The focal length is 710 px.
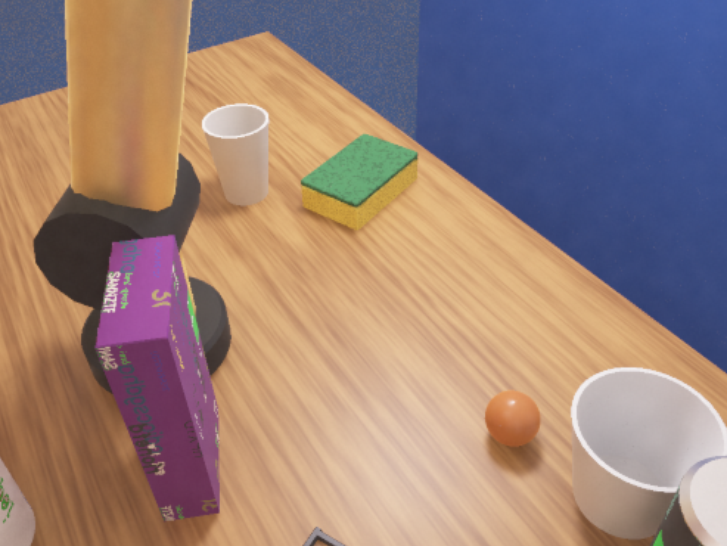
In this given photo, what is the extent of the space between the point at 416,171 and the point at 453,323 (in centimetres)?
22.0

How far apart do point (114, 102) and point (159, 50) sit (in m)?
0.042

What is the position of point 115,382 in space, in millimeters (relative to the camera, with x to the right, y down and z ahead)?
(-137, 61, 390)

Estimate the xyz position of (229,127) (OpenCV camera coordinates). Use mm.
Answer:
(-144, -156, 750)

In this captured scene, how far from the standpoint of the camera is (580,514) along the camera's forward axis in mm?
489

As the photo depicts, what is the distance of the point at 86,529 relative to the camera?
1.597 feet

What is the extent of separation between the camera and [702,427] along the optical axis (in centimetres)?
46.0

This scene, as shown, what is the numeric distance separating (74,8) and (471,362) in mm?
392

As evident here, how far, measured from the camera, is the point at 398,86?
234.5 centimetres

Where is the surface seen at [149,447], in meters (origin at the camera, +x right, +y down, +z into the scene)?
(-0.131, 0.107, 0.433)

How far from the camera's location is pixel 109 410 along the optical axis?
560 mm

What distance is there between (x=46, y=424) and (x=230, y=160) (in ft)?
1.000

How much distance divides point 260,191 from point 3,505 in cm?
40.8

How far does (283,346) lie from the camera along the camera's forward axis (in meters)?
0.608

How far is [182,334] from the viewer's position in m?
0.423

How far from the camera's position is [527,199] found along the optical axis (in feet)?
3.933

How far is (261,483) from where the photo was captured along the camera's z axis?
0.511 metres
